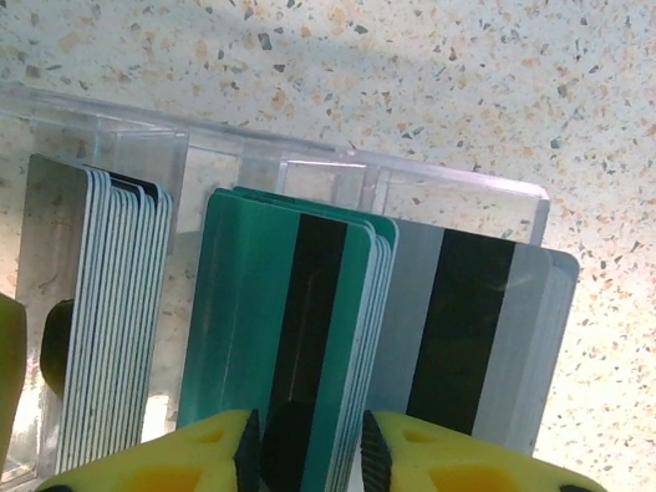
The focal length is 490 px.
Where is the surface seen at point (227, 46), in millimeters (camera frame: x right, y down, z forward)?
(-27, -53, 129)

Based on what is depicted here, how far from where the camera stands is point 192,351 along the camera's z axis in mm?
103

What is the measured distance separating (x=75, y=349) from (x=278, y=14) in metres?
0.101

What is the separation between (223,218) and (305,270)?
0.077 ft

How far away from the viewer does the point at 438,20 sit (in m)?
0.148

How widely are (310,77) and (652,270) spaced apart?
153mm

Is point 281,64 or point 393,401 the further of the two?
point 281,64

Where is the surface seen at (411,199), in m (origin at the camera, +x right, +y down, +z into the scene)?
(0.026, -0.014, 0.155)

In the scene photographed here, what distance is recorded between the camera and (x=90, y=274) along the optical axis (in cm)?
7.5

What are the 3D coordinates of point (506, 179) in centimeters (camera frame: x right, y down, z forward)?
(5.9, -2.2, 16.4)

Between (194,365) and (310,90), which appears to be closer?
(194,365)

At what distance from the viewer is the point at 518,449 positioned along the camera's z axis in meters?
0.090

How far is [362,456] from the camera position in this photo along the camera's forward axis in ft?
0.295

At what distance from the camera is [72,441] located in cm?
7.7

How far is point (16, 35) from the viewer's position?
0.113 m

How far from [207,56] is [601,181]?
141 mm

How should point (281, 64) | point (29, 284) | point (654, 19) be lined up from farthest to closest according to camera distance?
point (654, 19)
point (281, 64)
point (29, 284)

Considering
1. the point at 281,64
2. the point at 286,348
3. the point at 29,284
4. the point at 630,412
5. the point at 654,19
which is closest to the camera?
the point at 286,348

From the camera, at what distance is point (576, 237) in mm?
178

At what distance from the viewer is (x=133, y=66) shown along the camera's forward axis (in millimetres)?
123

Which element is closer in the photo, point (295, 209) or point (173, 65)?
point (295, 209)

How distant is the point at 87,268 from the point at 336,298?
4.0 centimetres

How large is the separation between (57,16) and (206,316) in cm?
8.3
